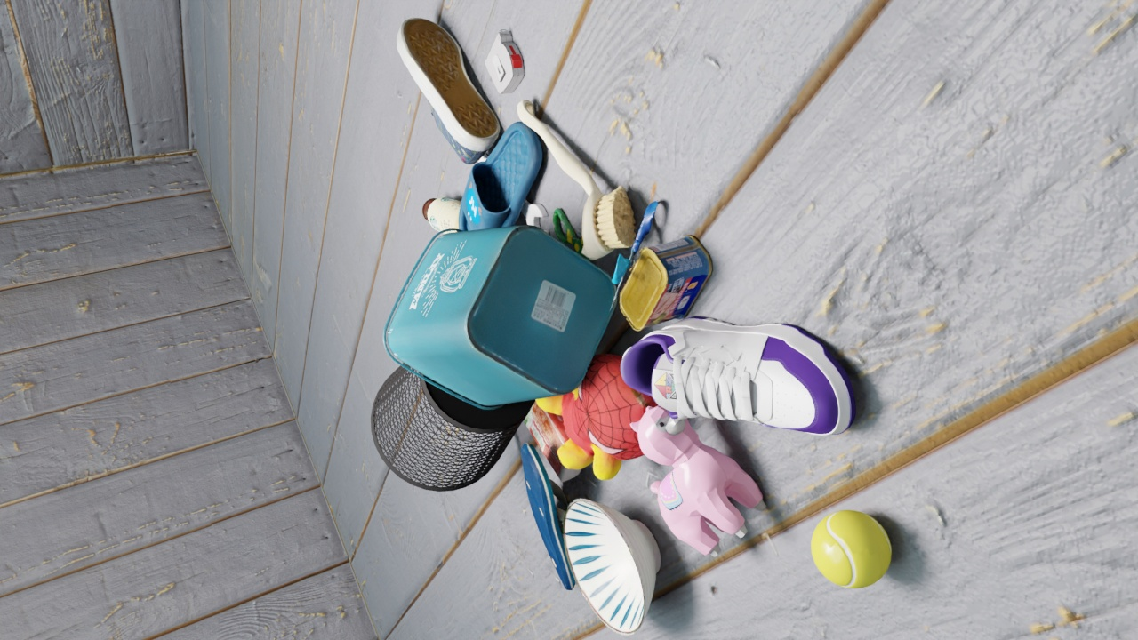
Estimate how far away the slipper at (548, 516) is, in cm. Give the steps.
Edge pixels: (524, 443), (574, 585)
Physical span parallel to the image plane ≈ 21.8 cm
Span in the image = √((574 - 524)² + (585 - 443)²) = 151 px
Focal length ≈ 820 px
Distance = focal length · physical span / span in the image = 820 · 21.8 / 151 = 118.4 cm
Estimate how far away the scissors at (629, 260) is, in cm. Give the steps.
Edge pixels: (662, 201), (614, 299)
Physical span parallel to the image plane ≈ 11.6 cm
Span in the image = √((662 - 614)² + (299 - 201)²) = 109 px
Distance = focal length · physical span / span in the image = 820 · 11.6 / 109 = 87.3 cm
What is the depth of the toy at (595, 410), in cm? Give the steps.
Edge pixels: (559, 463), (650, 397)
Physical span parallel to the image plane ≈ 13.3 cm
Span in the image = √((650 - 559)² + (463 - 397)²) = 112 px
Distance = focal length · physical span / span in the image = 820 · 13.3 / 112 = 97.4 cm
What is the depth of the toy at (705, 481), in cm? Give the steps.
Edge pixels: (632, 424), (744, 536)
Physical span parallel to the image plane ≈ 16.5 cm
Span in the image = √((744 - 632)² + (536 - 424)²) = 158 px
Distance = focal length · physical span / span in the image = 820 · 16.5 / 158 = 85.6 cm
